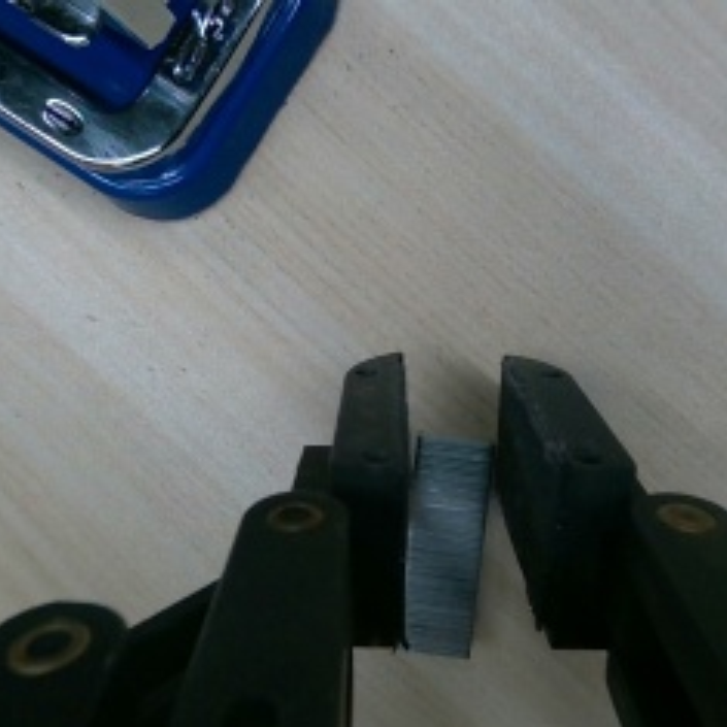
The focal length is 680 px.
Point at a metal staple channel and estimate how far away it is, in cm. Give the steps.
Location: (453, 465)
Edges: (431, 654), (455, 442)
Apparent span = √((455 − 431)² + (654 − 442)²) = 213 px
Actual span ≈ 3.0 cm
Distance = focal length × actual span ÷ apparent span = 680 × 3.0 ÷ 213 = 9.6 cm
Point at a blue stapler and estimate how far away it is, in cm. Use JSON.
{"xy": [137, 85], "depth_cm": 10.4}
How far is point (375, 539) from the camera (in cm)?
7.5
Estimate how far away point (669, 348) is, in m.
0.112
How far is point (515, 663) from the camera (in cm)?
11.6
